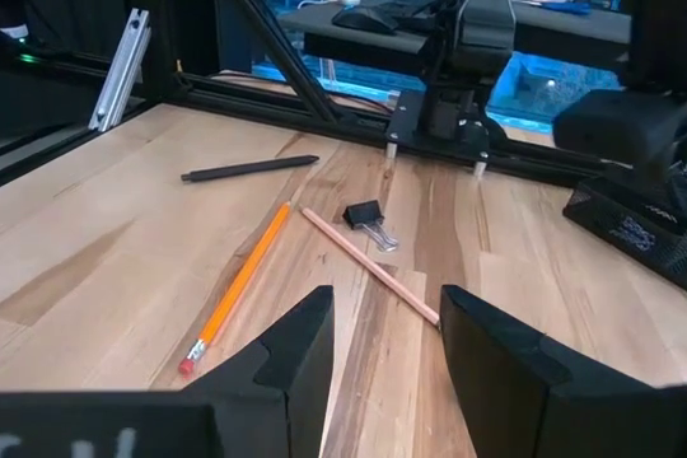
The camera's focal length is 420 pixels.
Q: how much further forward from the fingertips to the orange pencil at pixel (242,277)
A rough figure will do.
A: 0.16 metres from the fingertips.
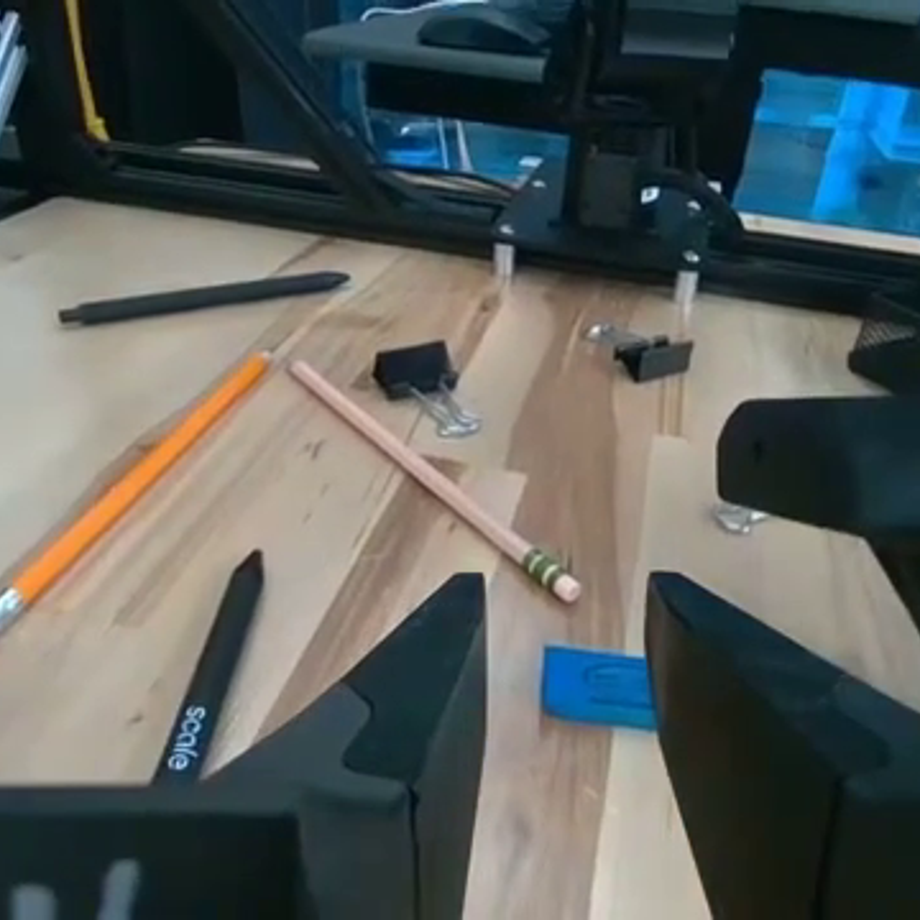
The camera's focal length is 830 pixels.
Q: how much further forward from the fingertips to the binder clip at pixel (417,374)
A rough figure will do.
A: 0.25 metres from the fingertips.
